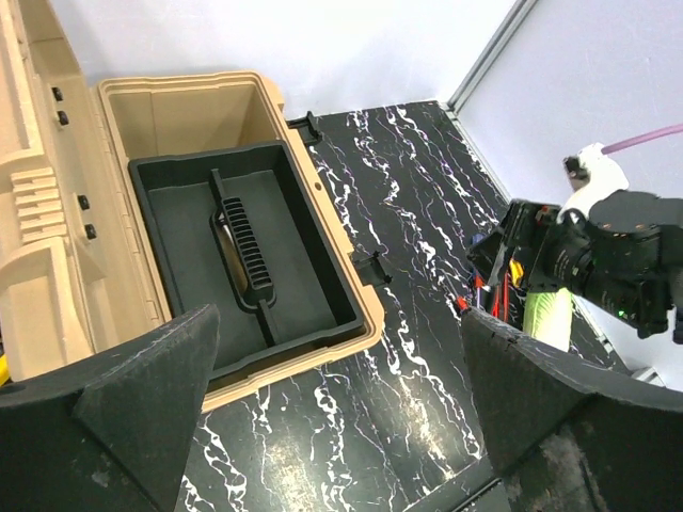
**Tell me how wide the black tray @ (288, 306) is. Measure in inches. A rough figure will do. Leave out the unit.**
8

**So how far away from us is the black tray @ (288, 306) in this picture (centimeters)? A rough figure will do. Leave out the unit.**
53

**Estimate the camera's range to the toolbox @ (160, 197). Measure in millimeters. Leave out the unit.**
534

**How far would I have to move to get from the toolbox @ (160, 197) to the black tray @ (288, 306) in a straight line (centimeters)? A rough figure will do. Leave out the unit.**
22

